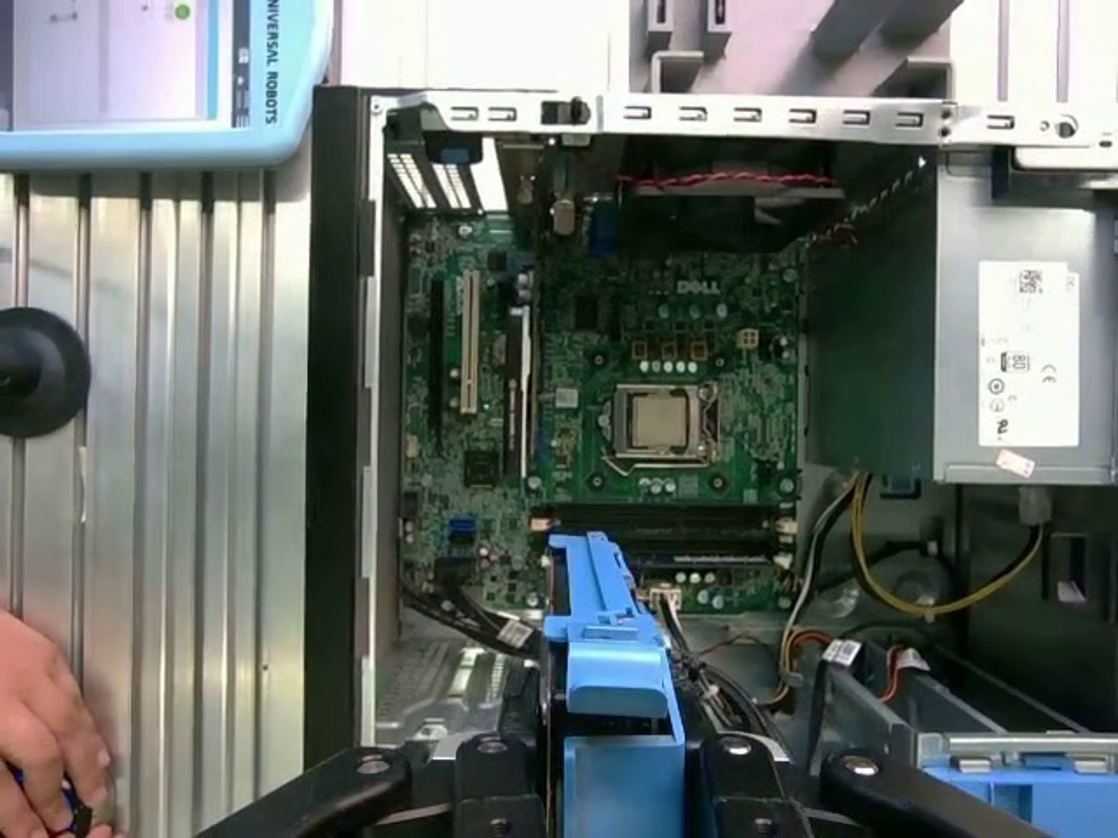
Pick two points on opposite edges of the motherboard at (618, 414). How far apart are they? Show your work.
Real size ~ 24.2 cm
Edge pixels: (405, 411), (797, 417)
Size in pixels = sqrt((797 - 405)**2 + (417 - 411)**2) = 392 px
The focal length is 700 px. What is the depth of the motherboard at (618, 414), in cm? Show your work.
Distance = focal length * real size / size in pixels = 700 * 24.2 / 392 = 43.2 cm
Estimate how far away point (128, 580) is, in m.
0.445
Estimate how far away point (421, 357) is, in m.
0.427
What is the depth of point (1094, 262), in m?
0.289
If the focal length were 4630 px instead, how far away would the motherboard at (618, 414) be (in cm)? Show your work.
Distance = focal length * real size / size in pixels = 4630 * 24.2 / 392 = 285.8 cm
